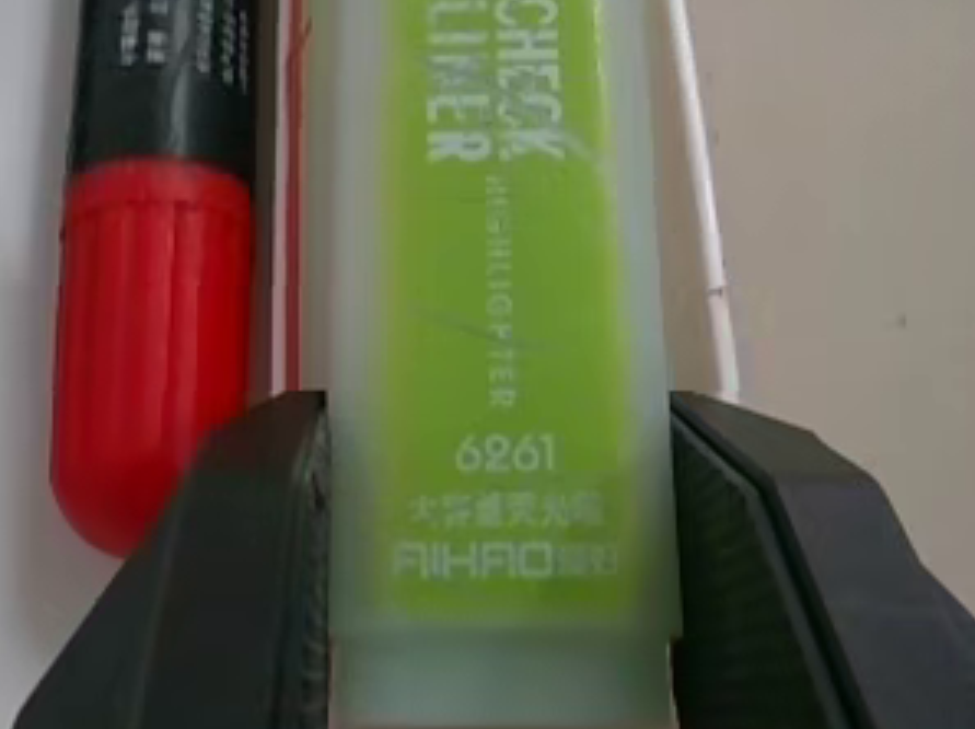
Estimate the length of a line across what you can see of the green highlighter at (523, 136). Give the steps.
True size ~ 2.5 cm
Opposite edges: (334, 140), (649, 134)
Size in pixels = sqrt((649 - 334)**2 + (140 - 134)**2) = 315 px
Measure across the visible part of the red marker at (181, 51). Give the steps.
True size ~ 1.6 cm
Opposite edges: (79, 47), (253, 55)
Size in pixels = sqrt((253 - 79)**2 + (55 - 47)**2) = 174 px
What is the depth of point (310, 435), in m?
0.092
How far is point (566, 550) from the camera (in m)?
0.088
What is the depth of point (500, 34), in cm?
10.0
